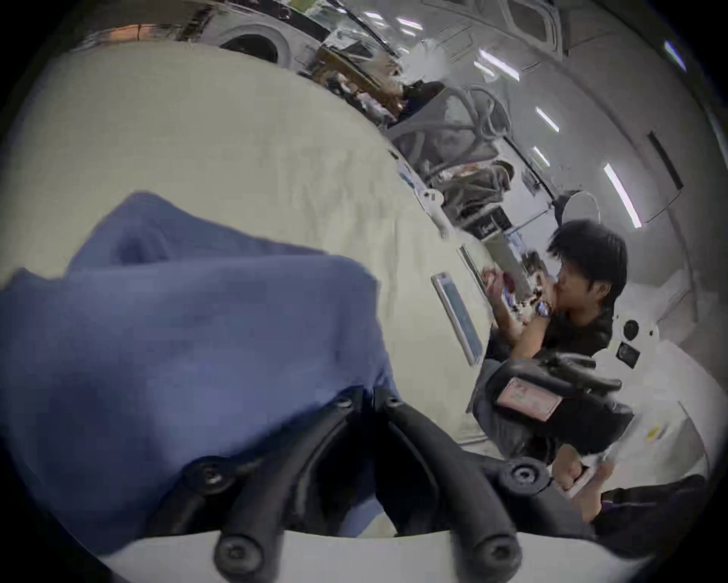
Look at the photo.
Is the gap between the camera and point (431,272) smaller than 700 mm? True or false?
True
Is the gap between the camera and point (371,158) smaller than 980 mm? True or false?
True
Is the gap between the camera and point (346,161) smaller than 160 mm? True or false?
False
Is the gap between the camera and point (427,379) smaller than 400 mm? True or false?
True
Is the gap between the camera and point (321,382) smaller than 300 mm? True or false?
True
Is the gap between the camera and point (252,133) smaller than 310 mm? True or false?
True
